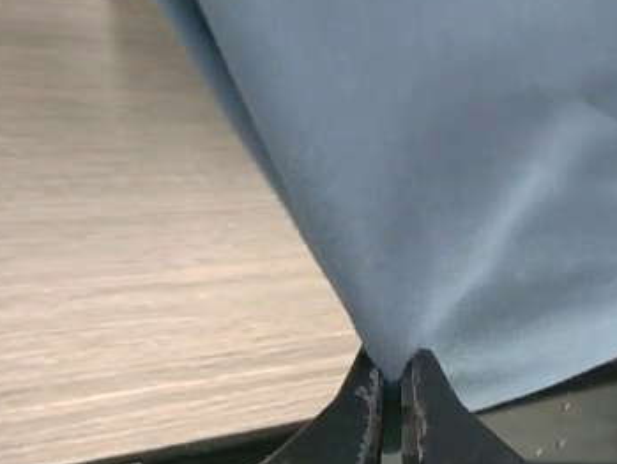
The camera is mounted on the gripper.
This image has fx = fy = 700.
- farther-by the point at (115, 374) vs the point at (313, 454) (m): 0.196
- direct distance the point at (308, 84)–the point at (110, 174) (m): 0.081
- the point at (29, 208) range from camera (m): 0.254
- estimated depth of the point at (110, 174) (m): 0.260
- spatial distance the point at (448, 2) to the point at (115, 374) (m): 0.192
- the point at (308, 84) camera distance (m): 0.229
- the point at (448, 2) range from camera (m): 0.260
